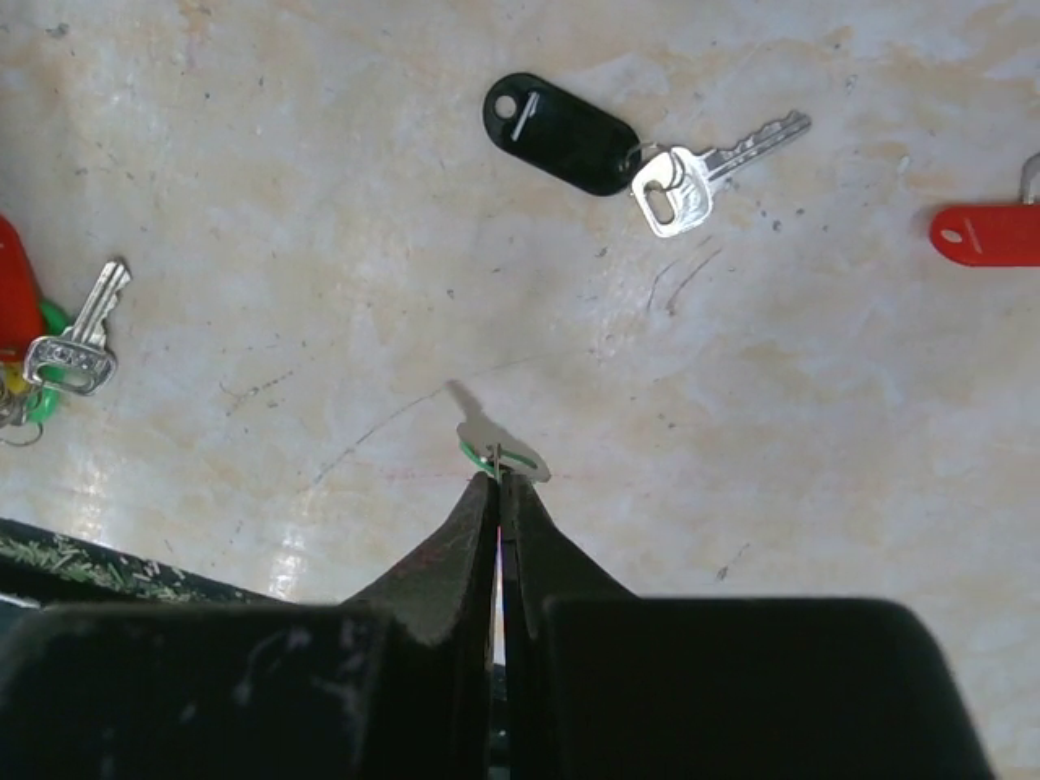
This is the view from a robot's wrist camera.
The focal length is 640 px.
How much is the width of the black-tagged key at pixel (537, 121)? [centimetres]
about 2.2 cm
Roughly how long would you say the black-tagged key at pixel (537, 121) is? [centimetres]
about 4.8 cm
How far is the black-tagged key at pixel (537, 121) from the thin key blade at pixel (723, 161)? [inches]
about 2.2 in
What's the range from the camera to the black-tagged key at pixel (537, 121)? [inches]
about 7.2 in
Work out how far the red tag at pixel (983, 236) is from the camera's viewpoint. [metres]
about 0.187 m
